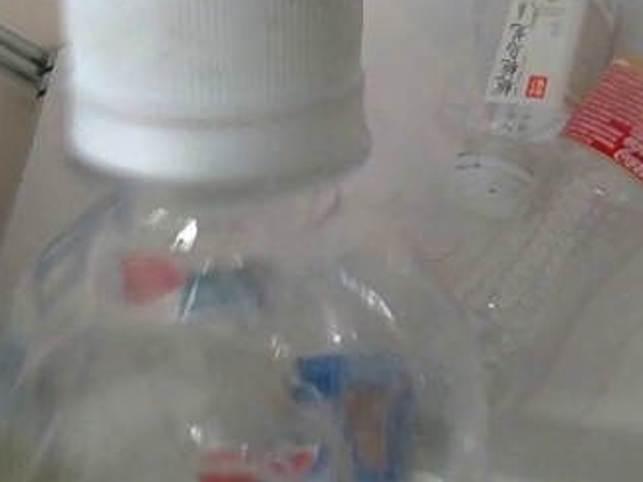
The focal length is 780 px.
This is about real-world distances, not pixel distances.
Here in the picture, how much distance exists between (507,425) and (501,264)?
81mm

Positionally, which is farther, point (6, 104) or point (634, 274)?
point (6, 104)

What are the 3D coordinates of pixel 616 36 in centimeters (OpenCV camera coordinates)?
(15.1, -10.5, 38.8)

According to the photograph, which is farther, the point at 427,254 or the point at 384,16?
the point at 384,16

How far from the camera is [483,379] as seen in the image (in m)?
0.357

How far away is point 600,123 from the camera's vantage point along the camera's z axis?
31.4cm

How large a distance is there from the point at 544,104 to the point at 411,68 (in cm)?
13.8

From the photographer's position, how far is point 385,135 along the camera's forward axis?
18.47 inches

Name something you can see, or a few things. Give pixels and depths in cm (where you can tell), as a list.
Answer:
- white-labelled bottle (538, 50): 36.1 cm
- white-capped bottle (223, 318)

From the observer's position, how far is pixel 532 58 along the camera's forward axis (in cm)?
36.1

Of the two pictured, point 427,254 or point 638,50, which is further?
point 427,254

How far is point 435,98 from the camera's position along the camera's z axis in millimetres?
455

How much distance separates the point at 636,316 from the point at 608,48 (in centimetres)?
13.6

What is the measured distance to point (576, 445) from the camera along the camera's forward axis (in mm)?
337

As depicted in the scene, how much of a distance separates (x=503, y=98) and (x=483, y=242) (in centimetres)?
7.8

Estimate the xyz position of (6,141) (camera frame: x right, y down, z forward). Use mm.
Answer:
(-333, -106, 836)

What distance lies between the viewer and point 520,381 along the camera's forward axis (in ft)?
1.160

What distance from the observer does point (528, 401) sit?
14.07 inches
